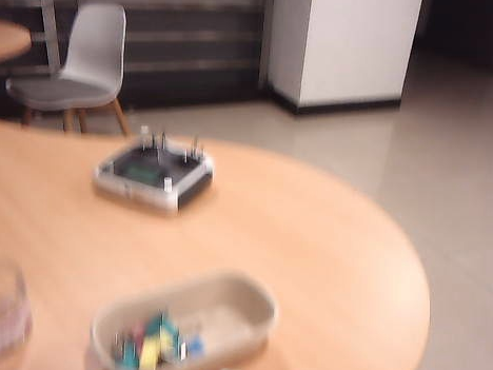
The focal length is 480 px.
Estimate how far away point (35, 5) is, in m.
3.268
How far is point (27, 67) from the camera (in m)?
3.371
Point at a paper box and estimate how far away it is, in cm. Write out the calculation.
Position in the image: (183, 331)
Endpoints: (87, 365), (276, 305)
Size in pixels = √((276 - 87)² + (365 - 305)²) = 198 px
Physical size ≈ 20.5 cm
Depth = focal length · physical size / size in pixels = 480 · 20.5 / 198 = 49.7 cm
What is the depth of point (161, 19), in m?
3.481
